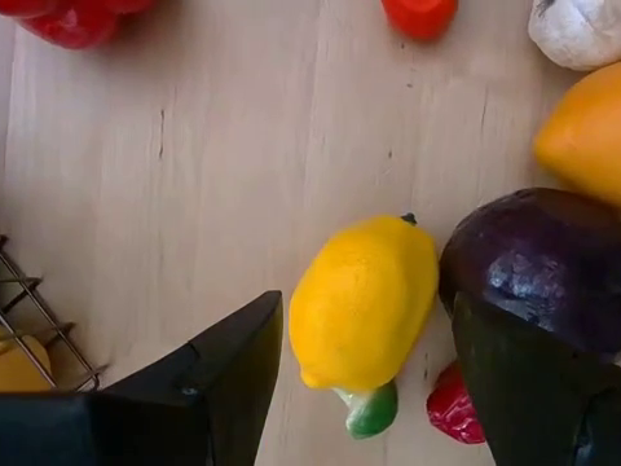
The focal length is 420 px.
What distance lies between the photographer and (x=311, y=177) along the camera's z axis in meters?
0.18

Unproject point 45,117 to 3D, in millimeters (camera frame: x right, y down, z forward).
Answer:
(-121, -53, 199)

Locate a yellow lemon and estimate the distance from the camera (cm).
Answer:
(361, 304), 13.5 cm

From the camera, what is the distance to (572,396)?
0.06 m

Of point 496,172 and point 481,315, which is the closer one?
point 481,315

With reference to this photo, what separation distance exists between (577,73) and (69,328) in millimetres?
250

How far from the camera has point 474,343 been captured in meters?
0.09

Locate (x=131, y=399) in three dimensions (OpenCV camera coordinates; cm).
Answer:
(-1.7, 1.6, 4.2)

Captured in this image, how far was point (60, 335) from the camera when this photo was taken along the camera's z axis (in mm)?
197

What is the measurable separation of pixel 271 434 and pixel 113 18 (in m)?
0.18

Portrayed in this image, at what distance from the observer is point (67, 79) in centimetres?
19.7

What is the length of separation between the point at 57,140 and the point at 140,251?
64 millimetres

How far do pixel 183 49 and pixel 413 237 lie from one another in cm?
13.3

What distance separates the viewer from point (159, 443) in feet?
0.15

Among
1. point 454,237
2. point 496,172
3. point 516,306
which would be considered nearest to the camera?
point 516,306

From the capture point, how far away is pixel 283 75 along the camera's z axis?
0.18m

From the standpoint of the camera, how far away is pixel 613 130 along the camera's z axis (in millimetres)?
126

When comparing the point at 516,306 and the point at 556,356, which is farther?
the point at 516,306
